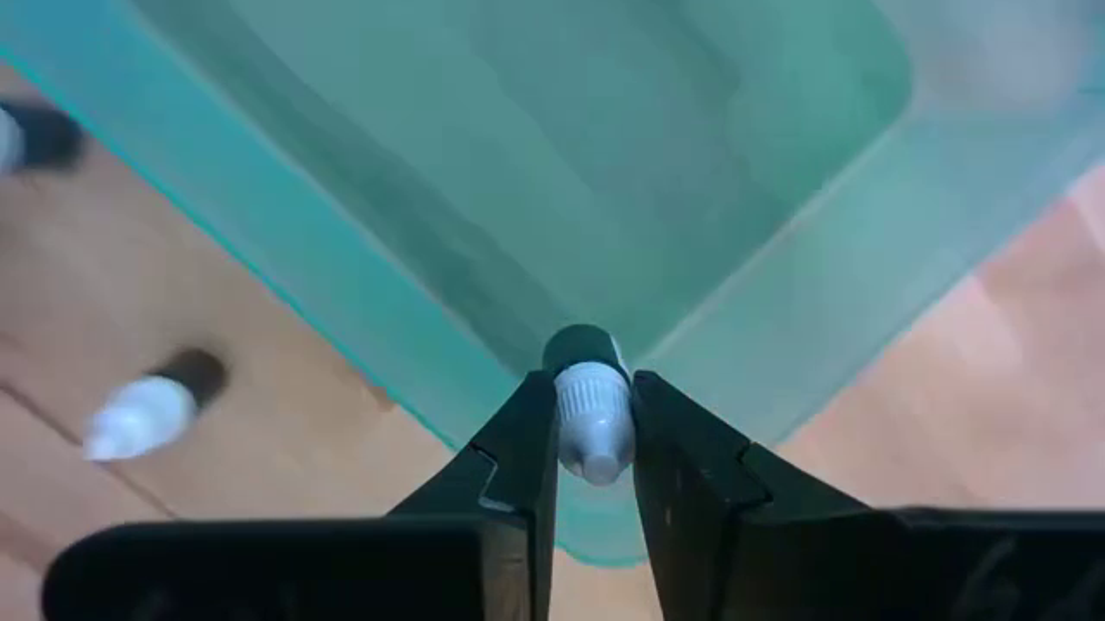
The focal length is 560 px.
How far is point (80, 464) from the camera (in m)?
0.17
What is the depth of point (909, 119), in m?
0.18
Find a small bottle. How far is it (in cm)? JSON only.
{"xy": [147, 413], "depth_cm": 15.4}
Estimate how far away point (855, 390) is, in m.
0.20
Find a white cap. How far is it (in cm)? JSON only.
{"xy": [593, 387], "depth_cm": 9.7}
